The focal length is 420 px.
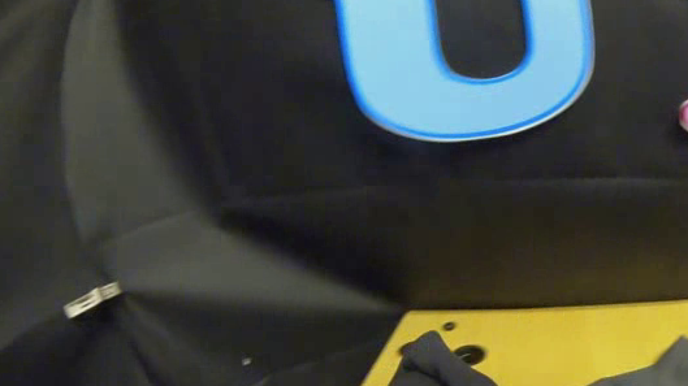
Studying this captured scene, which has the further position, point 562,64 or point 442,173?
point 442,173

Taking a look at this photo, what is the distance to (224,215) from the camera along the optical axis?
68.4 cm

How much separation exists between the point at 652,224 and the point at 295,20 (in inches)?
22.63

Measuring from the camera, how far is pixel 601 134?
16.81 inches

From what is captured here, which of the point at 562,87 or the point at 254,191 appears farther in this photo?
the point at 254,191

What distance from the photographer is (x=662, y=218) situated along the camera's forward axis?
16.91 inches

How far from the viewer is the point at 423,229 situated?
0.585 metres

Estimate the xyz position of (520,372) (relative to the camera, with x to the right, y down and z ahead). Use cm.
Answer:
(21.7, 26.3, 45.2)

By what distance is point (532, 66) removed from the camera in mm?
432

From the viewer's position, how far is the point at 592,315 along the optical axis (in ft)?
1.703

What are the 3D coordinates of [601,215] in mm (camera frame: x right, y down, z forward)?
(332, 24, 466)

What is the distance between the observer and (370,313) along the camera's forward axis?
0.713m

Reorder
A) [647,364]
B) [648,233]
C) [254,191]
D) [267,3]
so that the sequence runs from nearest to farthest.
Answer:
[647,364], [648,233], [267,3], [254,191]

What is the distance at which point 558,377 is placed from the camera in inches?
16.39

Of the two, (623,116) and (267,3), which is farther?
(267,3)

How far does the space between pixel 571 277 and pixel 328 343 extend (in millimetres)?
438

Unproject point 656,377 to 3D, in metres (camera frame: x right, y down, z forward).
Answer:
(0.355, 0.245, 0.339)

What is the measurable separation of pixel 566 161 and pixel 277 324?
544mm

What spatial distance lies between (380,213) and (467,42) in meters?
0.290

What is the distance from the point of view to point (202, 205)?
0.686 m

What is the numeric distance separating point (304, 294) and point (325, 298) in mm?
38

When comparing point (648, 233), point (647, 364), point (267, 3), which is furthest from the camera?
point (267, 3)

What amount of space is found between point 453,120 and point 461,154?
0.171 feet
